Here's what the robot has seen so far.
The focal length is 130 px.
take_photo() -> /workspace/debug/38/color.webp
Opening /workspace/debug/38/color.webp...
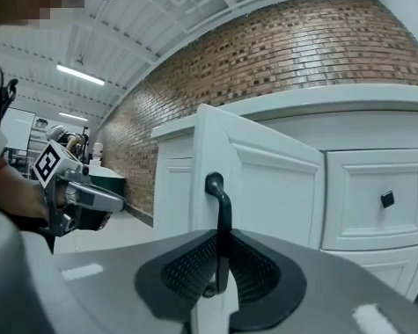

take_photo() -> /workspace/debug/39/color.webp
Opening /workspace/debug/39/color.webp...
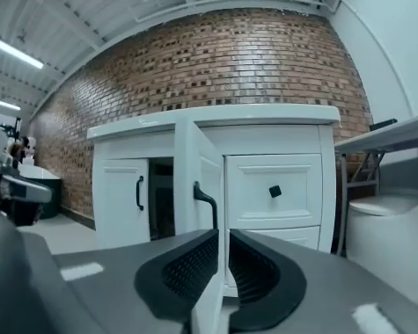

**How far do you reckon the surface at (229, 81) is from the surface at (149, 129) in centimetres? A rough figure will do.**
75

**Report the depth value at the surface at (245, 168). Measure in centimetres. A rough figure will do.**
37

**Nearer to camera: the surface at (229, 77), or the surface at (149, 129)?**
surface at (149, 129)

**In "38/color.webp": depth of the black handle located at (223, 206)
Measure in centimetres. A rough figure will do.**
11

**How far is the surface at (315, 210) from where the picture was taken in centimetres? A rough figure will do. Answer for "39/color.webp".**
31

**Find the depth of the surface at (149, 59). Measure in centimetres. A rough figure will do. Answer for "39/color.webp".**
109

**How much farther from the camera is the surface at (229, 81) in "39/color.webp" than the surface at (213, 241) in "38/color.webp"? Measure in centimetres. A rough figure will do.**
77

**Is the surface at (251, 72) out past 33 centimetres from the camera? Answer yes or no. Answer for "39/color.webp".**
Yes

